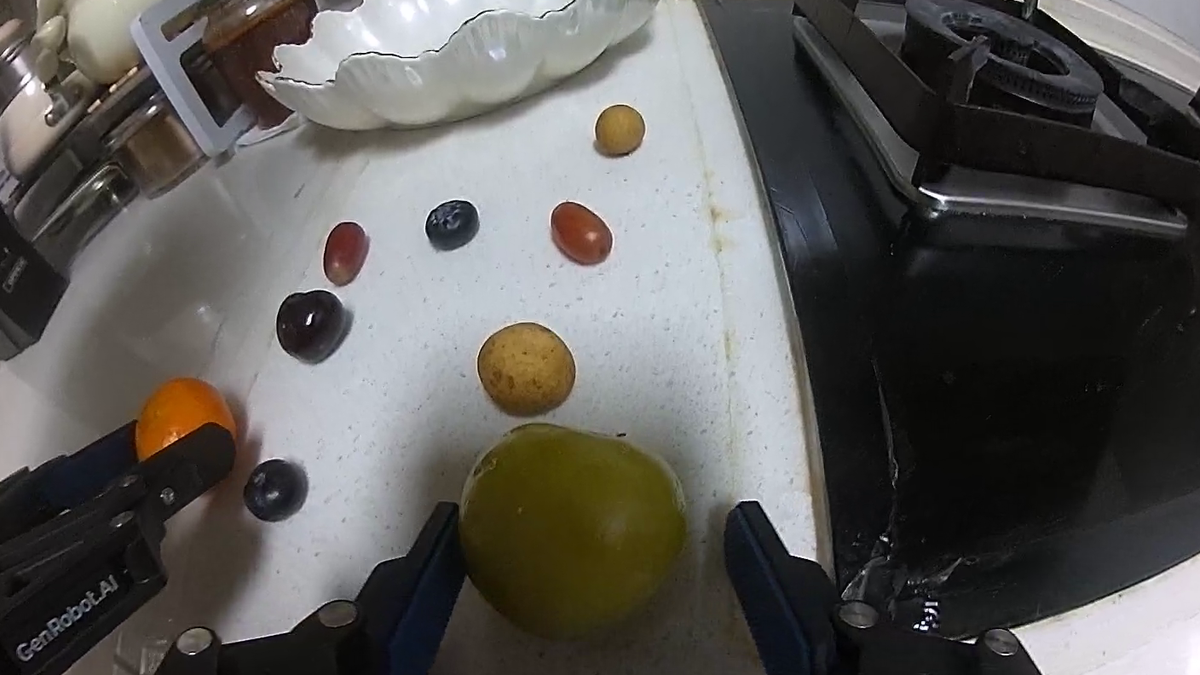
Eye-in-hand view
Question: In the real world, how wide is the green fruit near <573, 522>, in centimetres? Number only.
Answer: 4.3

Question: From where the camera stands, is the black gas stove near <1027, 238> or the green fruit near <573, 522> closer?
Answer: green fruit

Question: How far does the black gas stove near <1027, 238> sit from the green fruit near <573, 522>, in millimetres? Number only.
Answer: 205

